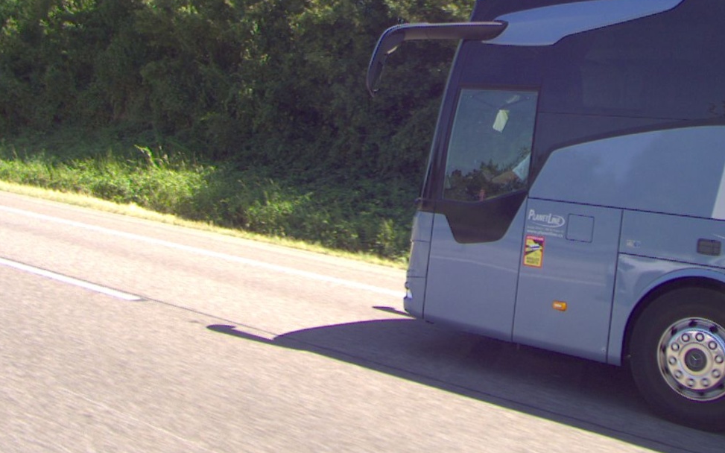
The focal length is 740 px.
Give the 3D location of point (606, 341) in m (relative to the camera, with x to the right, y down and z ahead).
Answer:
(1.92, 0.87, 5.66)

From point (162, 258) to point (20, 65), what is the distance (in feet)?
82.1

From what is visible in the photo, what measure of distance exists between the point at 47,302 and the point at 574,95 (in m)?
5.32

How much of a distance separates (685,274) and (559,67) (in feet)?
6.36

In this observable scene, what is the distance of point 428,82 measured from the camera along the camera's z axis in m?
20.6

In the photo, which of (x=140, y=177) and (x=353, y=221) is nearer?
(x=353, y=221)

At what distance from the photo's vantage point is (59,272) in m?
9.26

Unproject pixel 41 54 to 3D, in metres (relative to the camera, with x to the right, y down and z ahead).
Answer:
(-13.21, -6.88, 31.77)

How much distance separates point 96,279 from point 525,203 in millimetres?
5424

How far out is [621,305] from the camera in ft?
18.4

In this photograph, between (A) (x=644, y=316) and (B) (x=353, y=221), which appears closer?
(A) (x=644, y=316)

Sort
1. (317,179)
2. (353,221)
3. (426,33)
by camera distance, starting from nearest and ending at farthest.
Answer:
1. (353,221)
2. (426,33)
3. (317,179)

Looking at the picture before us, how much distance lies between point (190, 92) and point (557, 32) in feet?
74.5

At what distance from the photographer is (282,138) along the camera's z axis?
23953mm

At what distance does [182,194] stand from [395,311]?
13795mm

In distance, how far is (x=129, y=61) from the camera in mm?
28400

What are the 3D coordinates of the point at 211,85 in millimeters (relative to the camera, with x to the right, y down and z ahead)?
(-5382, -4936, 27189)

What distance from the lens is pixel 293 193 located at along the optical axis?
20476 mm

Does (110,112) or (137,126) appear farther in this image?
(110,112)

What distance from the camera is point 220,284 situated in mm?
9659

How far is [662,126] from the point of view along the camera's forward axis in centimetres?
548

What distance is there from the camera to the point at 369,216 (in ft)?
60.6

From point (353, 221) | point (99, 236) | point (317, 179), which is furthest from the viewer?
point (317, 179)
